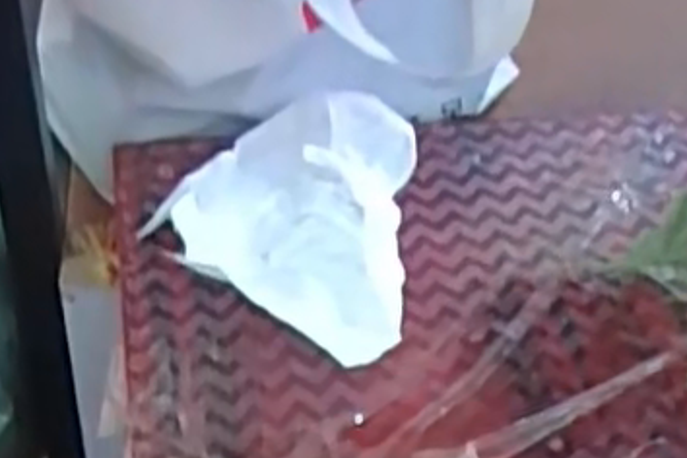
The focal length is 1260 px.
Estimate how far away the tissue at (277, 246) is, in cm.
55.7
